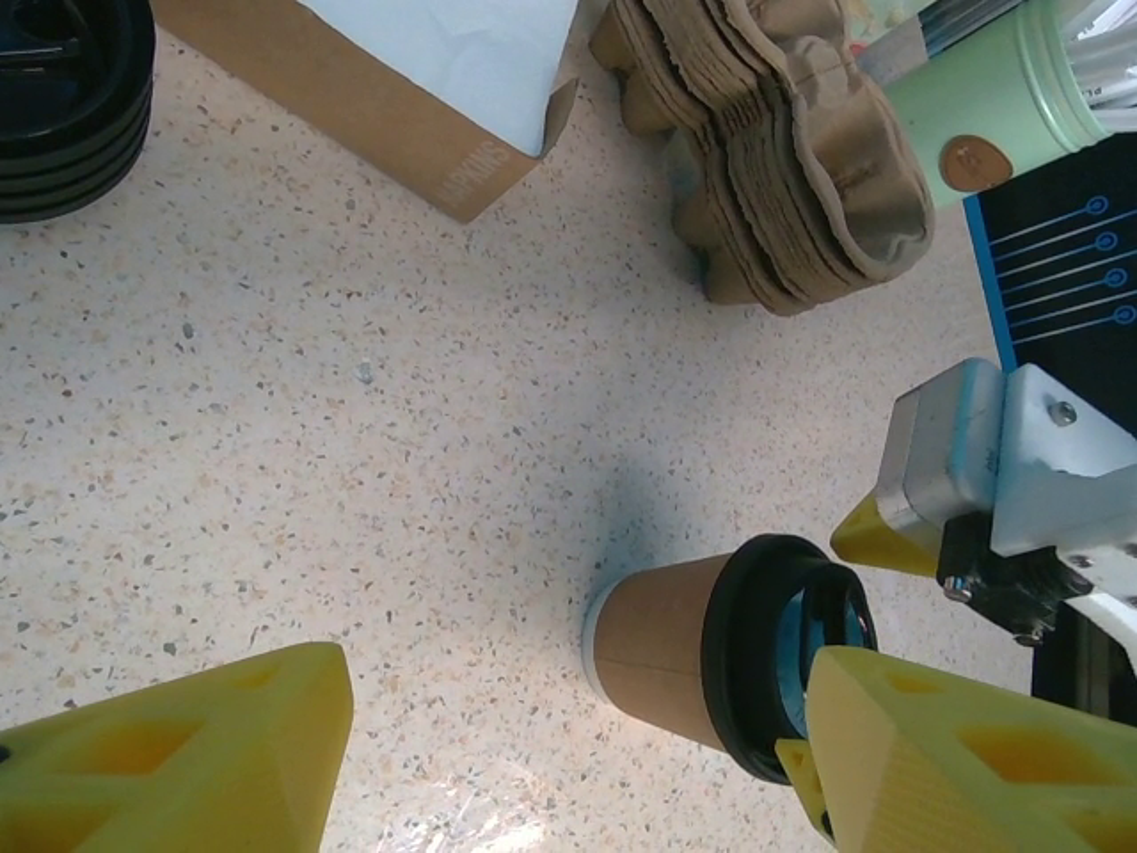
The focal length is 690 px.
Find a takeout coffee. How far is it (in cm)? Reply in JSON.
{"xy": [672, 649], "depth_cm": 25.3}
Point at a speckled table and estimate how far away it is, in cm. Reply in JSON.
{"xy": [357, 445], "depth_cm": 26.6}
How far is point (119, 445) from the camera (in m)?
0.219
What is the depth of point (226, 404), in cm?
24.0
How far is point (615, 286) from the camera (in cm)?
36.8
